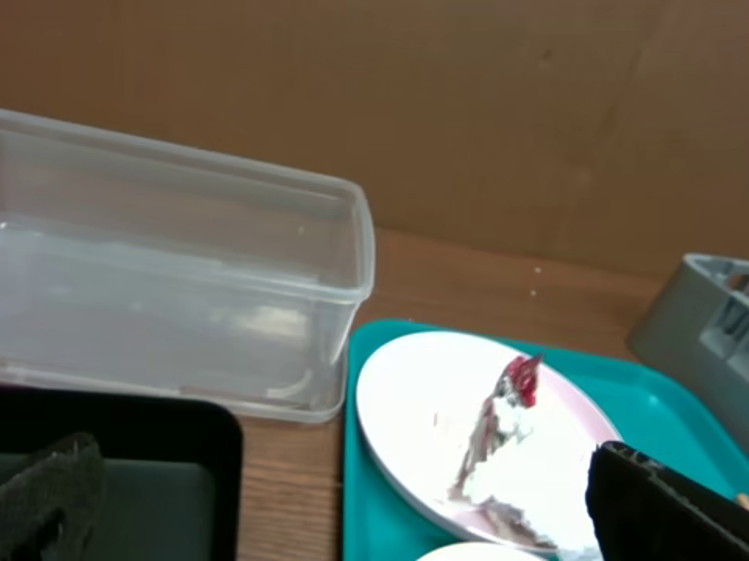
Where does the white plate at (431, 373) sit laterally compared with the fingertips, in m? 0.063 to the right
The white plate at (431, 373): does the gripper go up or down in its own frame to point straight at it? down
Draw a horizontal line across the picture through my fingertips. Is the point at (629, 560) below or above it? below
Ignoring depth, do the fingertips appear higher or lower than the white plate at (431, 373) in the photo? lower
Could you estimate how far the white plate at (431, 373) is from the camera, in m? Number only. 0.384
